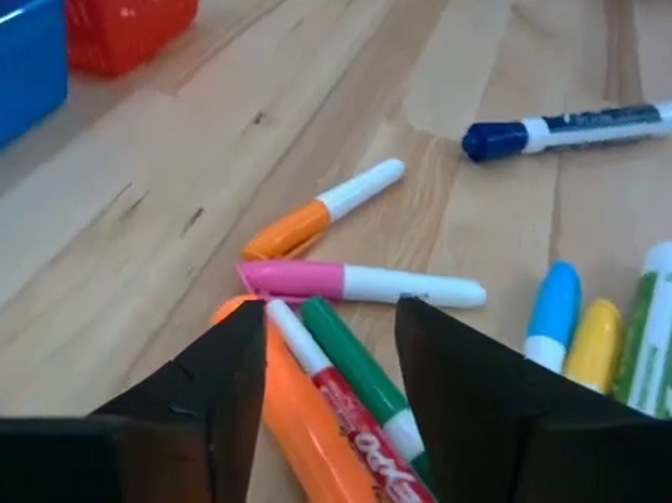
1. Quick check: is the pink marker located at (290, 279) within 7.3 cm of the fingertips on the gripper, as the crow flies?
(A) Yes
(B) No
A
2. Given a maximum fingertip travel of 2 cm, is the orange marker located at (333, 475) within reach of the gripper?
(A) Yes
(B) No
B
